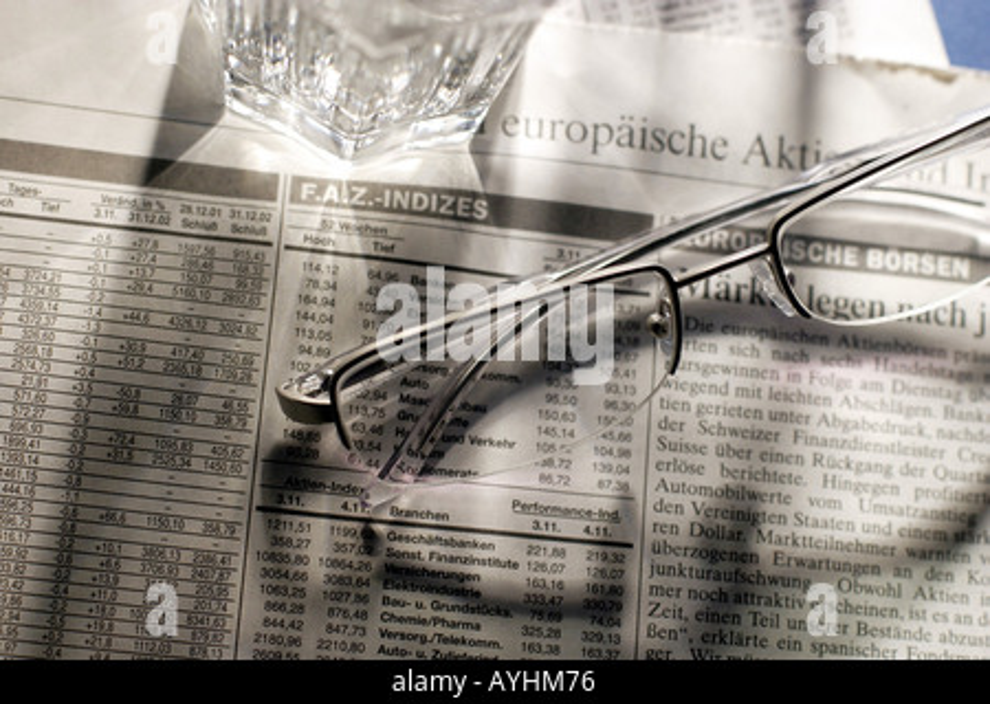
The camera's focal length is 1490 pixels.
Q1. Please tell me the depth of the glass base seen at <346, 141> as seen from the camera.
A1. approx. 11.4 in

